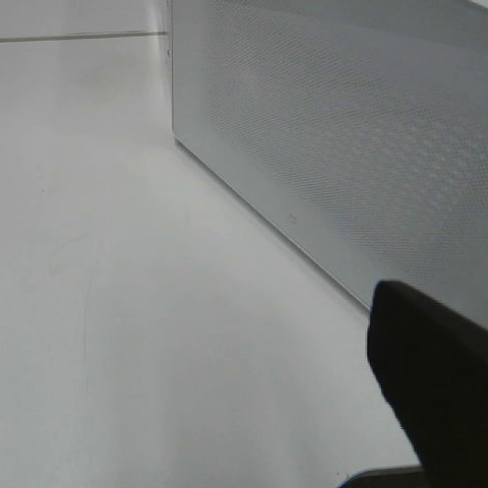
**Is the microwave near (345,114) sitting left or right of the fingertips?**
right

**I want to know how far the microwave near (345,114) is from the camera. (Unit: inches) Leave out the unit.**
13.0

**To have my jaws aim straight at the microwave near (345,114), which way in my camera view: up or down?**
up

